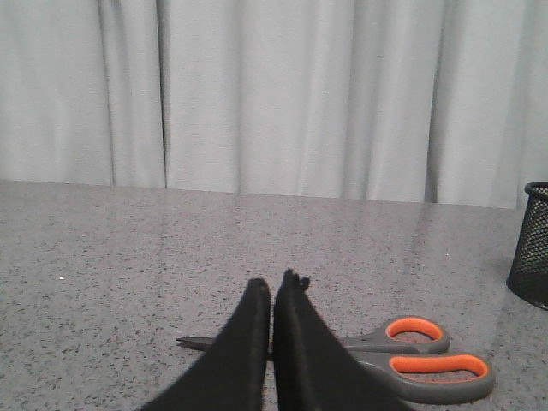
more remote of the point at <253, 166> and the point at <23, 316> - the point at <253, 166>
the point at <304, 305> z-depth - 10 centimeters
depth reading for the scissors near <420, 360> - 27 centimeters
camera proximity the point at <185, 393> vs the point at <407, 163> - the point at <185, 393>
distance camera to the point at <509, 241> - 53 centimeters
